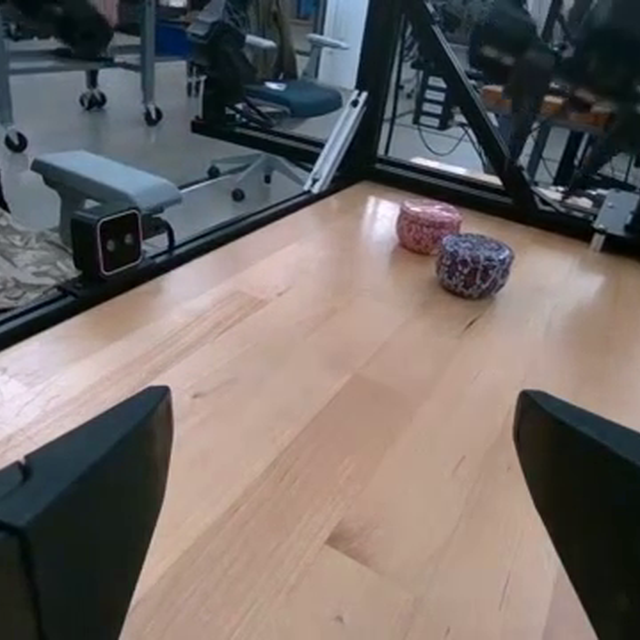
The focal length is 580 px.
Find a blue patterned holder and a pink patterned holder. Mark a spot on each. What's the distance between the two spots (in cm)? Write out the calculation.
Blue patterned holder: at (473, 264), depth ~ 47.2 cm
Pink patterned holder: at (427, 219), depth ~ 54.8 cm
Gap across the image ~ 5.3 cm
Depth gap = 54.8 - 47.2 = 7.6 cm
Distance = sqrt(gap across the image**2 + depth gap**2) = sqrt(5.3**2 + 7.6**2) = 9.3 cm
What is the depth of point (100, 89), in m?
3.72
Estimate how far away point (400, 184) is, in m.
0.75
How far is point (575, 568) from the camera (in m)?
0.09
